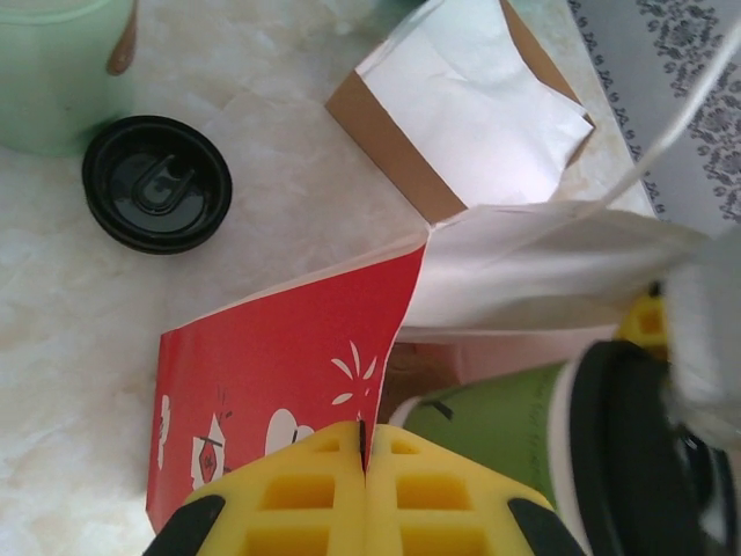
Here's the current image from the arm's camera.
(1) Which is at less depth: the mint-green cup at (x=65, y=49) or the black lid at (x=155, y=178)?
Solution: the mint-green cup
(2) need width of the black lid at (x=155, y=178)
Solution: 0.087 meters
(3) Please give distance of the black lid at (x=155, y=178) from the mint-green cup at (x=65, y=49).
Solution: 0.106 meters
